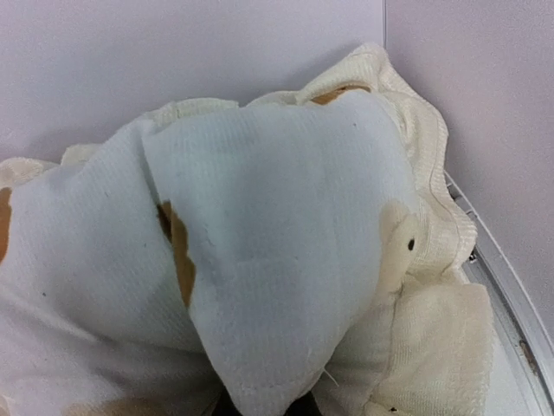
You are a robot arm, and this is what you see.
Query: I want to know how far the small ruffled pillow at pixel x=277, y=243 is from pixel x=50, y=286. I need it in mm.
Result: 86 mm
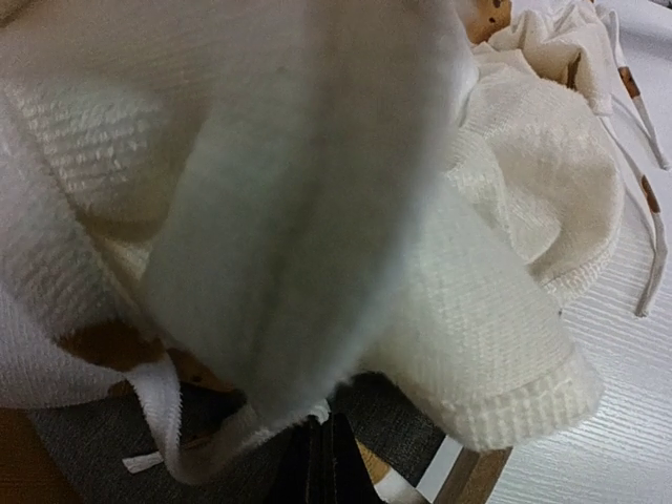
Query: I want to know how far pixel x=590, y=485 is from pixel x=572, y=305. I need it in mm.
Result: 116 mm
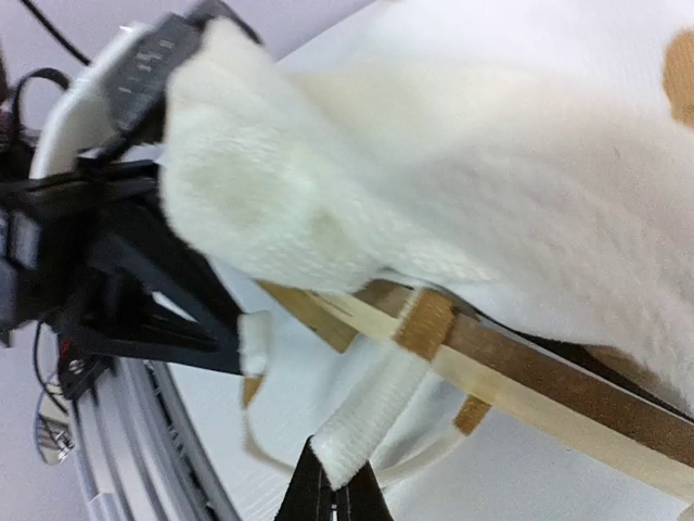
Query: I want to know how far pixel x=249, y=186 is from pixel x=190, y=117. I need it in mm.
Result: 24 mm
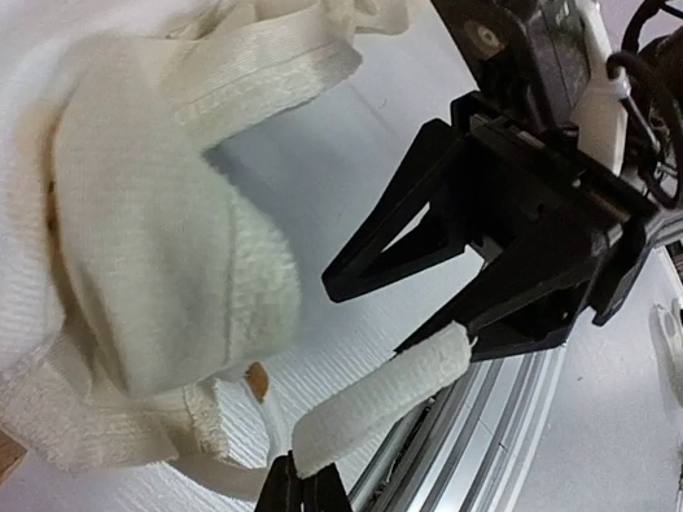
Query: I want to know how far pixel x=515, y=214 is from pixel x=309, y=223. I need it in mm.
Result: 129 mm
